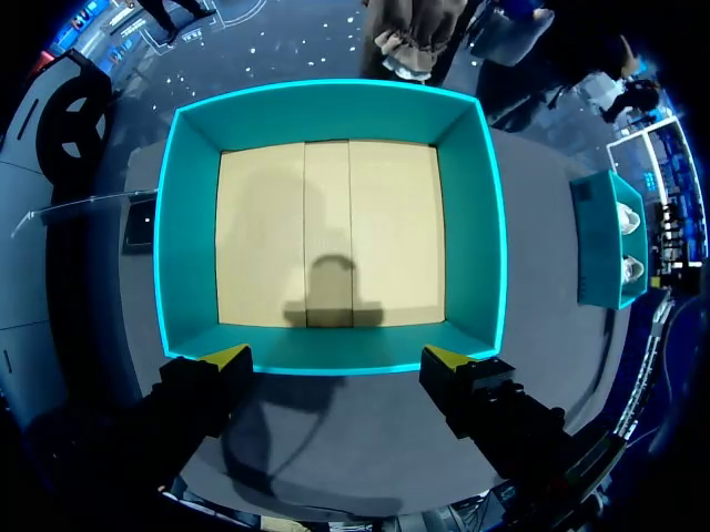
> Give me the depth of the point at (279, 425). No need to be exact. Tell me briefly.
The camera is 34 centimetres from the point at (279, 425).
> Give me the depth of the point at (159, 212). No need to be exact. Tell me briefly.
The camera is 19 centimetres from the point at (159, 212).
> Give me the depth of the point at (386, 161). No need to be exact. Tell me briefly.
The camera is 33 centimetres from the point at (386, 161).
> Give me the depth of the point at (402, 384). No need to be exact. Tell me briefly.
The camera is 34 centimetres from the point at (402, 384).
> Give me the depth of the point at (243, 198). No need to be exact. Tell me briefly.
The camera is 32 centimetres from the point at (243, 198).
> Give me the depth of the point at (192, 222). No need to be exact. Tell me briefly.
The camera is 26 centimetres from the point at (192, 222).
